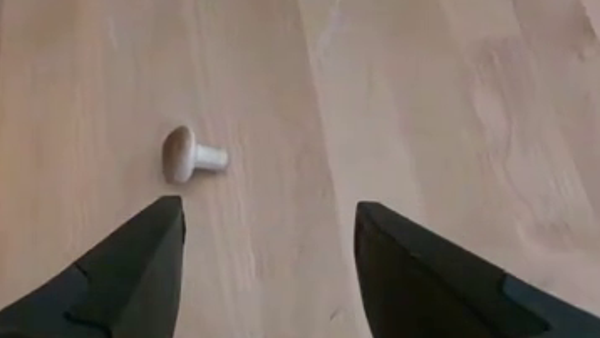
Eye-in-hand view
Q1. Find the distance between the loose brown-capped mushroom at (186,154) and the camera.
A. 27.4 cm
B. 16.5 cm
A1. A. 27.4 cm

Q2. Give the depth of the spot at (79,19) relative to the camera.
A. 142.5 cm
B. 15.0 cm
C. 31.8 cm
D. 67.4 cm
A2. C. 31.8 cm

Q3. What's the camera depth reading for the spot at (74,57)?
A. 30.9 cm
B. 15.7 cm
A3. A. 30.9 cm

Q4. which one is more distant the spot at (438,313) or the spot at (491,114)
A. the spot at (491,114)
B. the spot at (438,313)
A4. A. the spot at (491,114)

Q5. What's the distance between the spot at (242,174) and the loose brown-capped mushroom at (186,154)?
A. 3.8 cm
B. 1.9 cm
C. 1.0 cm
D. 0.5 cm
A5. A. 3.8 cm

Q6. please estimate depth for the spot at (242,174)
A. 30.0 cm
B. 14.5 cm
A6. A. 30.0 cm

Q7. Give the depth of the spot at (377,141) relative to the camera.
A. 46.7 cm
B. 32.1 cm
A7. B. 32.1 cm

